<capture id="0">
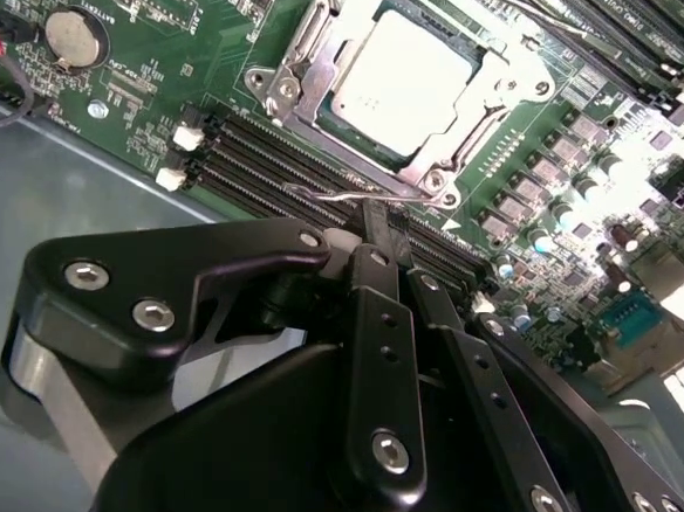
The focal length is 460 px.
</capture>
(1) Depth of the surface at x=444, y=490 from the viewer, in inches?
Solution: 2.8 inches
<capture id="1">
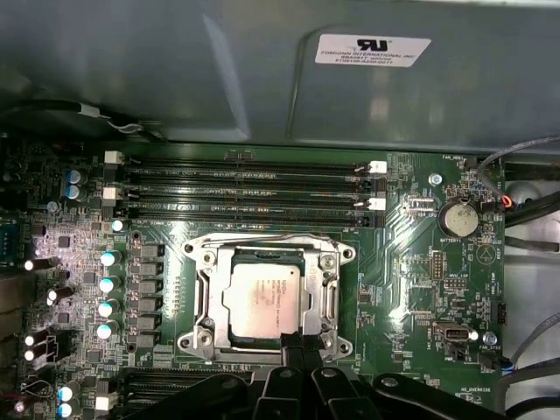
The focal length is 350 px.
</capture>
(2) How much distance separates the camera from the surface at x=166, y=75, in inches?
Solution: 5.0 inches
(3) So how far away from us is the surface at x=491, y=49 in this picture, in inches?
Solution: 3.8 inches
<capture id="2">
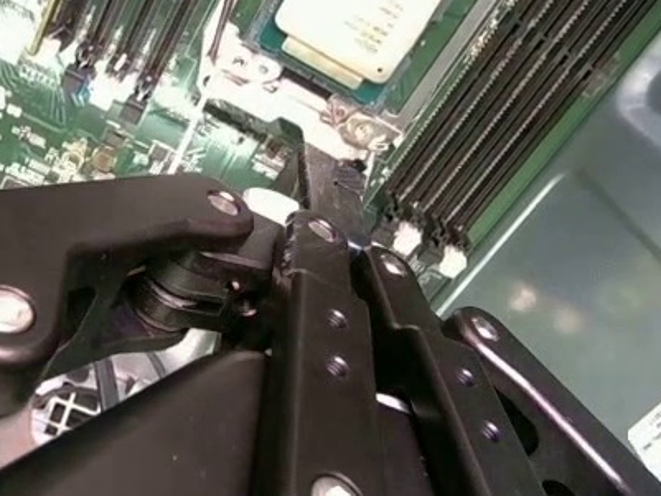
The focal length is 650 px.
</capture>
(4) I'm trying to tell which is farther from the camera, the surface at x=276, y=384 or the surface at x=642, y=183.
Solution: The surface at x=642, y=183
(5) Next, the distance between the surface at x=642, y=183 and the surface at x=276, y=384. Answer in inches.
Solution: 6.3 inches
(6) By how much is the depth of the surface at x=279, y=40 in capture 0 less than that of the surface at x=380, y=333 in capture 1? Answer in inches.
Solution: 1.3 inches
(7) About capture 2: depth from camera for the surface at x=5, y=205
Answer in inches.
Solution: 3.2 inches
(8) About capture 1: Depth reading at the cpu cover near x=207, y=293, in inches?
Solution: 7.9 inches
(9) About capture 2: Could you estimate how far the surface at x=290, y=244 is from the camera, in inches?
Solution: 4.6 inches
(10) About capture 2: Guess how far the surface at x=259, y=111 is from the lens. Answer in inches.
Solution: 8.2 inches
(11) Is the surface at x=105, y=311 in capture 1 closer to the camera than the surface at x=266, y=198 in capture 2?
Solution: No
